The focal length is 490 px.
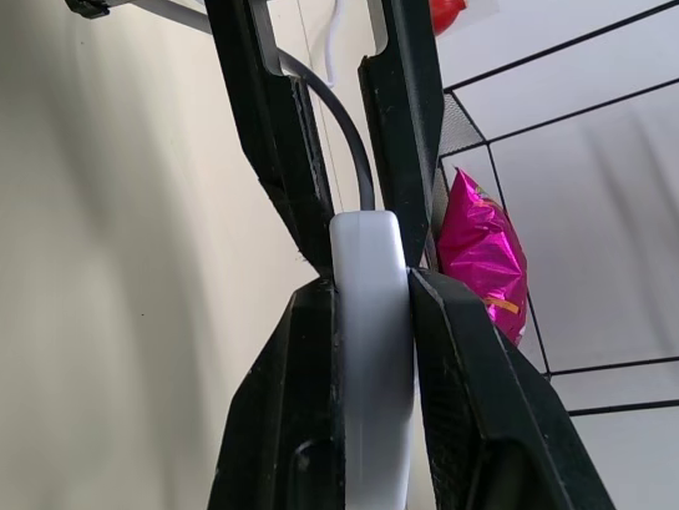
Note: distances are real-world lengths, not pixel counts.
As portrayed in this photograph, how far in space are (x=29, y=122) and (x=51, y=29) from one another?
0.036m

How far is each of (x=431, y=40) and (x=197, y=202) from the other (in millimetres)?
120

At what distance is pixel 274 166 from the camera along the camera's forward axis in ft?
0.343

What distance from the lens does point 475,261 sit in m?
0.504

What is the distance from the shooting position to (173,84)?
19.6cm

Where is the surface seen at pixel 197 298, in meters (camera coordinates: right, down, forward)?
(-0.052, 0.016, 0.180)

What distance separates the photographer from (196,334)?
0.174 meters

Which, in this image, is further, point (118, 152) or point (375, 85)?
point (118, 152)

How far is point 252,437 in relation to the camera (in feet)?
0.208

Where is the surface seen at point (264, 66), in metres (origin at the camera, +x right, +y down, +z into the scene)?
(-0.016, -0.040, 0.103)

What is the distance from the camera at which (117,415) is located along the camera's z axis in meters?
0.137

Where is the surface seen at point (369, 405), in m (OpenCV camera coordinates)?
(0.005, 0.027, 0.088)

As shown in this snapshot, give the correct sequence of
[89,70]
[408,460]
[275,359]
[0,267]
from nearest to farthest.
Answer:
[275,359] < [408,460] < [0,267] < [89,70]

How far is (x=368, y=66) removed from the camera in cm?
10.2

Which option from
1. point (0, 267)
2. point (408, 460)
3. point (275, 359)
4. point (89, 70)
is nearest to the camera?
point (275, 359)

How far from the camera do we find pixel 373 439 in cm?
8.9

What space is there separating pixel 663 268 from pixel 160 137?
62.2cm

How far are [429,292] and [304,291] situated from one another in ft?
0.070

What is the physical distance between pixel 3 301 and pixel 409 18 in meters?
0.115

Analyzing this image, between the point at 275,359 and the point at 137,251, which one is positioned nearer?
the point at 275,359

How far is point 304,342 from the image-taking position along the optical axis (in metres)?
0.072

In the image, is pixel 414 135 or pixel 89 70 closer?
pixel 414 135

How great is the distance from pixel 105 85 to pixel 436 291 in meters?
0.140
